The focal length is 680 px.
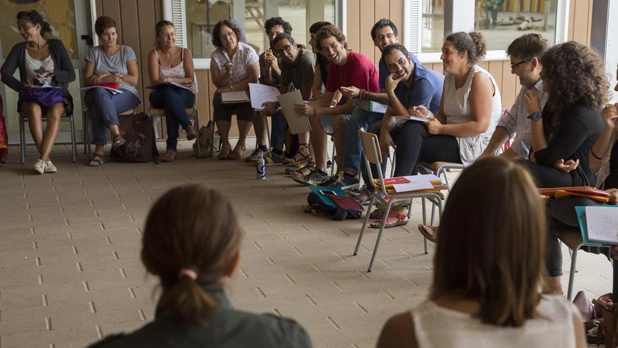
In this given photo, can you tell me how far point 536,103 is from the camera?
3.32 meters

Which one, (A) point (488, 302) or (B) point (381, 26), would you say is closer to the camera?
(A) point (488, 302)

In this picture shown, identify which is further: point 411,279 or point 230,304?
point 411,279

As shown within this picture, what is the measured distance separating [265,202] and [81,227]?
4.14 ft

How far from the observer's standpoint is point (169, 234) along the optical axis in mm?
1096

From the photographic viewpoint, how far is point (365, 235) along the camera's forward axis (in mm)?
4020

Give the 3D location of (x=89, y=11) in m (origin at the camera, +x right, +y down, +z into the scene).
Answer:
(-2.23, -1.65, 6.93)

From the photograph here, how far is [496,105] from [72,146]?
3837mm

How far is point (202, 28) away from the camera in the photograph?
727cm

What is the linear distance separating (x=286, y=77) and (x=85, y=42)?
2.40 meters

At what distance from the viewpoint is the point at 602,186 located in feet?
9.69

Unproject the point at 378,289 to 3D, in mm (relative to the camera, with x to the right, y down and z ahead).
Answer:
(324, 536, 3180)

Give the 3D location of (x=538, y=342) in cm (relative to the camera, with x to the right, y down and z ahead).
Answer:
(40, 29, 118)

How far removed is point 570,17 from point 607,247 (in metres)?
6.32

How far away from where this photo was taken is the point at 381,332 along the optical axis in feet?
4.04

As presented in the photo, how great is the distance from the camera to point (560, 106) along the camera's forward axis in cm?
300

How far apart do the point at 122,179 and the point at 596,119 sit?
382 centimetres

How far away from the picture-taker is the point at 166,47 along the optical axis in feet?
21.3

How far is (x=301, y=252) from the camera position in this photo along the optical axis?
12.2 feet

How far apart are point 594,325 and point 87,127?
514cm

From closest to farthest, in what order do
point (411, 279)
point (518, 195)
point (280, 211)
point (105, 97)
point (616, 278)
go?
point (518, 195) → point (616, 278) → point (411, 279) → point (280, 211) → point (105, 97)

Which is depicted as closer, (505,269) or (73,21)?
(505,269)

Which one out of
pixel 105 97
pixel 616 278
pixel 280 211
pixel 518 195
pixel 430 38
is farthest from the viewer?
pixel 430 38
